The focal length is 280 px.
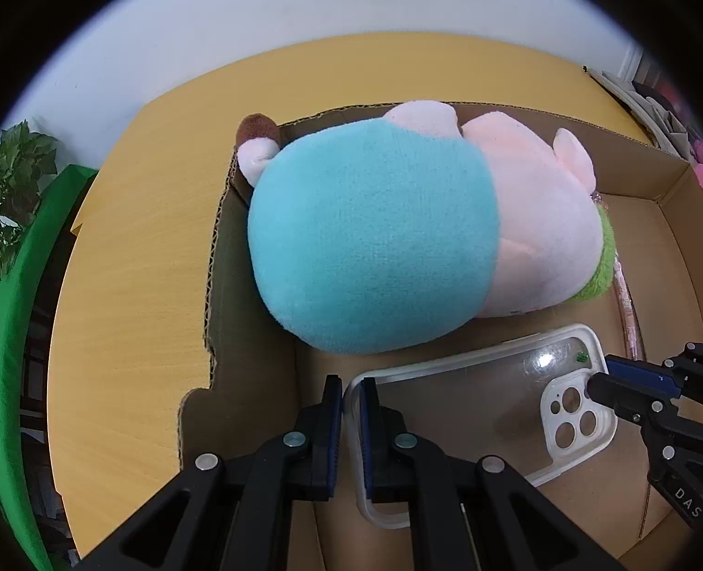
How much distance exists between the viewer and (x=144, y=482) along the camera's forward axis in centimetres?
13.6

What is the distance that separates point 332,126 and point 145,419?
0.235m

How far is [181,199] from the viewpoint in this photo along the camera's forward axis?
24.1cm

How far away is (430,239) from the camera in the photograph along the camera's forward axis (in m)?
0.083

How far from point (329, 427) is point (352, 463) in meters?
0.068

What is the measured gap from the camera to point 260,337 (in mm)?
123

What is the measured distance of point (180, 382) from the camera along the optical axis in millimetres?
165

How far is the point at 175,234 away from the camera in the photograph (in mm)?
222

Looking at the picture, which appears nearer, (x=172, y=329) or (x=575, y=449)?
(x=575, y=449)

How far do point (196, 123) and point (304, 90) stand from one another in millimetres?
163

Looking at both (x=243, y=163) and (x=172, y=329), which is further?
(x=172, y=329)

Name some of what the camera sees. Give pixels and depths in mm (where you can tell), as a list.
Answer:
- round yellow table [132, 276]: 213 mm
- green stand [8, 358]
- clear phone case [464, 396]
- cardboard box [220, 276]: 101 mm

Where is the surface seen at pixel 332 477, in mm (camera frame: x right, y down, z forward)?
(-5, 52, 65)

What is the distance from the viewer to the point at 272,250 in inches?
3.52

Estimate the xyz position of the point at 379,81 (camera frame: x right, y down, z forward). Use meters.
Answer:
(0.036, -0.266, 0.297)

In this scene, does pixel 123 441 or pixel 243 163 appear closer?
pixel 243 163

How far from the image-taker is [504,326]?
0.153m

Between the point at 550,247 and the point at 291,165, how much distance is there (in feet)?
0.326
